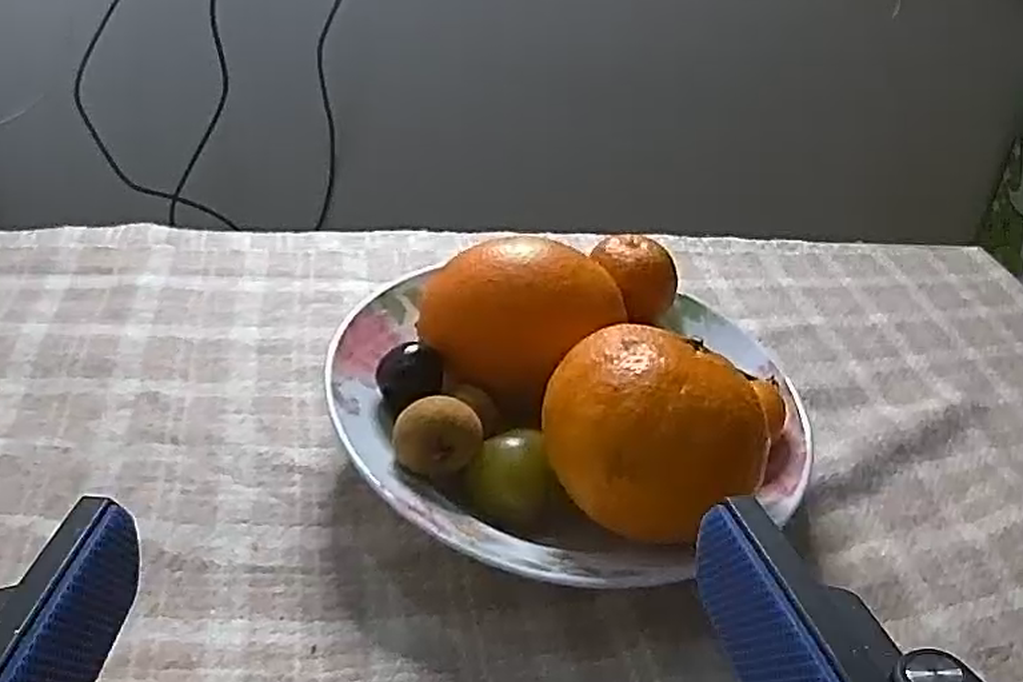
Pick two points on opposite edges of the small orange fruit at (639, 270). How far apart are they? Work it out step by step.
Real size ≈ 3.7 cm
Opposite edges: (620, 235), (664, 314)
Size in pixels = √((664 − 620)² + (314 − 235)²) = 90 px
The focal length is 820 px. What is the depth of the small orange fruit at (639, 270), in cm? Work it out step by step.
Distance from the camera = focal length × real size ÷ size in pixels = 820 × 3.7 ÷ 90 = 33.7 cm
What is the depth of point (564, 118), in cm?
72.3
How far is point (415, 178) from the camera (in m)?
0.736
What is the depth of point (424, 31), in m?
0.662
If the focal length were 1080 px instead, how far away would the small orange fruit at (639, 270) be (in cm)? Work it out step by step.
Distance from the camera = focal length × real size ÷ size in pixels = 1080 × 3.7 ÷ 90 = 44.4 cm
